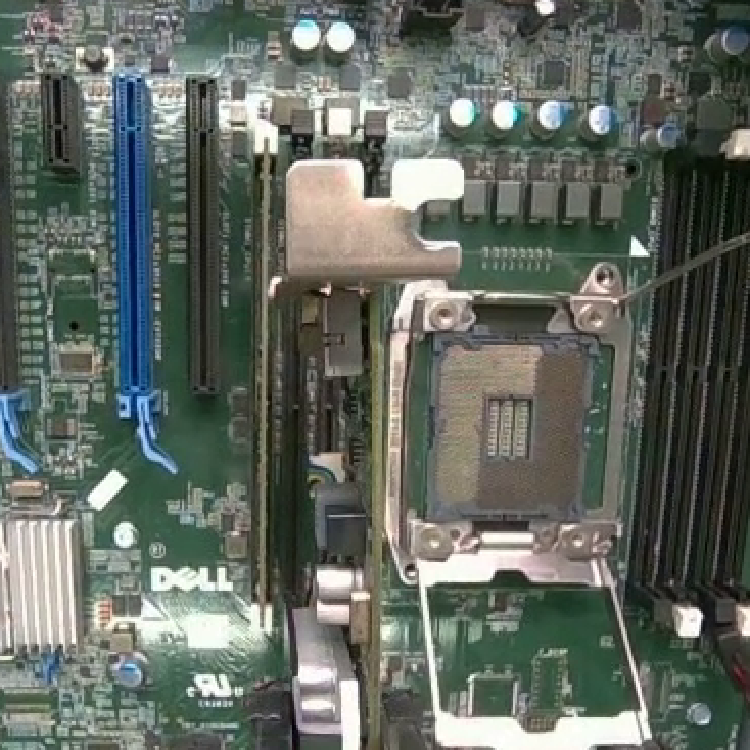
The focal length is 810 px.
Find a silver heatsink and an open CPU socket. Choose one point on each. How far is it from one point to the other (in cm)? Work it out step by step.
Silver heatsink: at (7, 585), depth ≈ 25.4 cm
Open CPU socket: at (507, 424), depth ≈ 25.4 cm
Offset across the image ≈ 16.6 cm
Depth offset = 25.4 - 25.4 = 0.0 cm
Total distance = √(offset across the image² + depth offset²) = √(16.6² + 0.0²) = 16.6 cm
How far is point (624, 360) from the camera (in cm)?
25.1
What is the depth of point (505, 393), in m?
0.251
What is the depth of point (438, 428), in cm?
25.3
